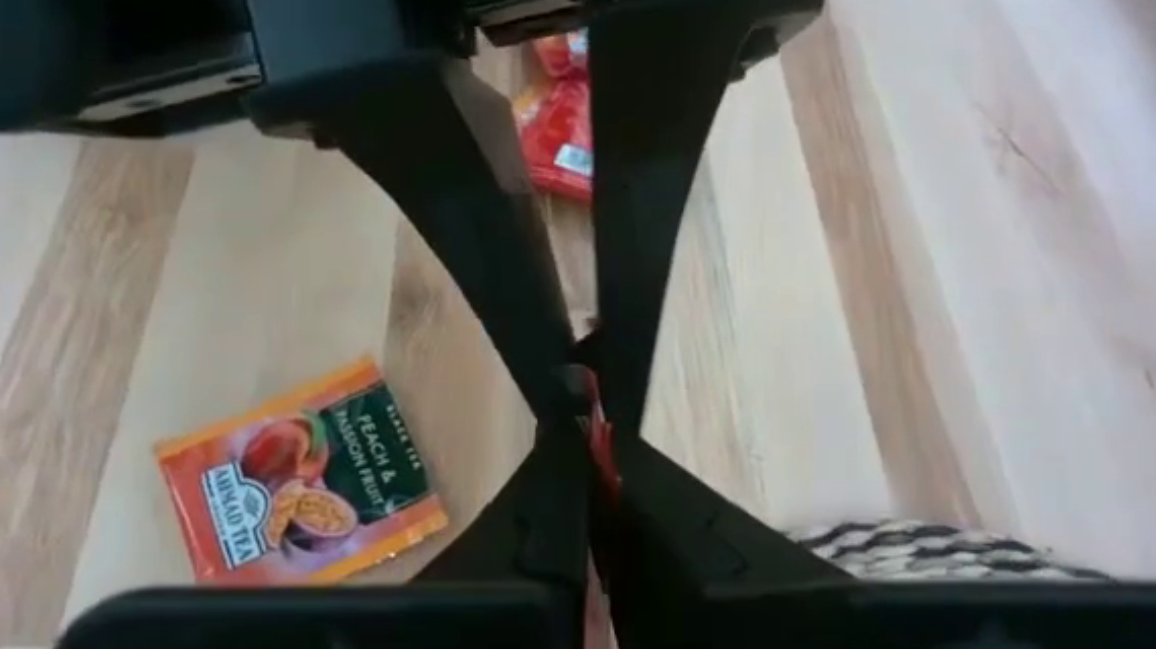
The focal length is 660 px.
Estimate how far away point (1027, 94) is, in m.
0.308
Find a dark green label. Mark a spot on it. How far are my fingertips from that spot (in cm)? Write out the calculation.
Where the fingertips would meet: at (587, 443), depth ~ 10.9 cm
Dark green label: at (374, 471), depth ~ 21.1 cm
Ahead = object depth - fingertip depth = 21.1 - 10.9 = 10.2 cm
Right of the fingertips ~ -5.8 cm
Down from the fingertips ~ 2.6 cm
Straight-line distance = sqrt(ahead**2 + right**2 + down**2) = sqrt(10.2**2 + (-5.8)**2 + 2.6**2) = 12.0 cm
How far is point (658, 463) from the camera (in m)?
0.087
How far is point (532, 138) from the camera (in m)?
0.269
